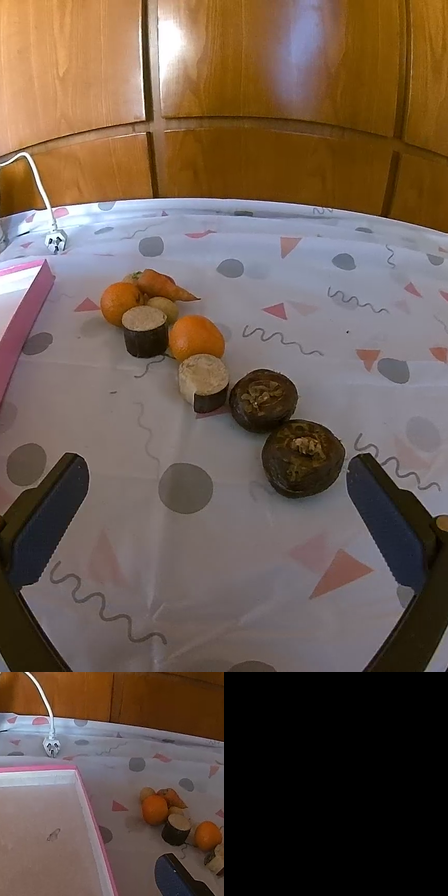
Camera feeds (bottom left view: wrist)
- Estimate depth: the carrot at (172, 797). Answer in a sentence.
- The carrot at (172, 797) is at a depth of 0.323 m.
- Estimate depth: the shallow pink box at (37, 875). Answer in a sentence.
- The shallow pink box at (37, 875) is at a depth of 0.216 m.
- Estimate depth: the surface at (106, 687). Answer in a sentence.
- The surface at (106, 687) is at a depth of 0.509 m.
- Estimate depth: the surface at (43, 717). Answer in a sentence.
- The surface at (43, 717) is at a depth of 0.495 m.
